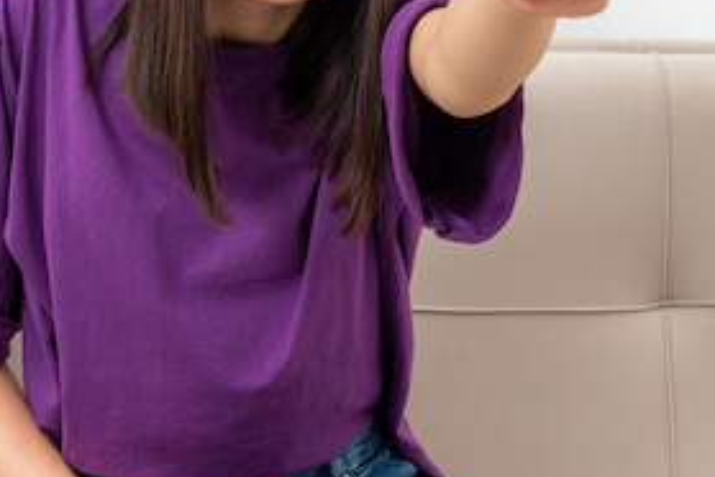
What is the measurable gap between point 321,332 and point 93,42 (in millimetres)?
278

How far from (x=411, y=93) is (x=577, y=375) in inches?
22.1

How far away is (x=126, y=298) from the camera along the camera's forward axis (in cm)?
128

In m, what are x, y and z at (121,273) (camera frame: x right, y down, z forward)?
(-0.17, 0.02, 1.29)

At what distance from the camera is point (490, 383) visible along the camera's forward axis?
1.67m

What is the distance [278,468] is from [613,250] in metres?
0.52

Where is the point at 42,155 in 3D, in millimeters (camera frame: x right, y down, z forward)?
(-233, -62, 1306)

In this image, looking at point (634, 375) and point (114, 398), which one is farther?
point (634, 375)

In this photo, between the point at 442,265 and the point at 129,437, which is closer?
the point at 129,437

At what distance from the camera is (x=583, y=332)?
1.68m

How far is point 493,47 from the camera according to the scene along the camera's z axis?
1.10m

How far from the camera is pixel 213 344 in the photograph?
1.29m

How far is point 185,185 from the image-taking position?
129cm

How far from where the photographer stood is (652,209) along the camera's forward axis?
169 centimetres

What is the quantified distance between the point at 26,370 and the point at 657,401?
2.09 ft

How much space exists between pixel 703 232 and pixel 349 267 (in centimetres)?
51

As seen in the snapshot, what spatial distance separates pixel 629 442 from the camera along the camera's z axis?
1673 mm

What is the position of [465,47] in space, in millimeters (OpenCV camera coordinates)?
(69, -123, 1111)

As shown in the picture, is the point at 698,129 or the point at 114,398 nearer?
the point at 114,398

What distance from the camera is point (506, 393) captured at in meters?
1.67

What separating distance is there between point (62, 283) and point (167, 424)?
129 millimetres
